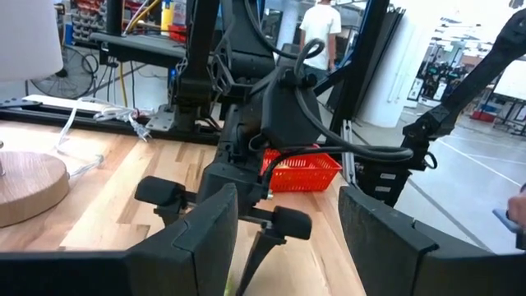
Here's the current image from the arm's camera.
How far the fingers are from the red basket seen at (307,173)? Answer in cm.

~38.3 centimeters

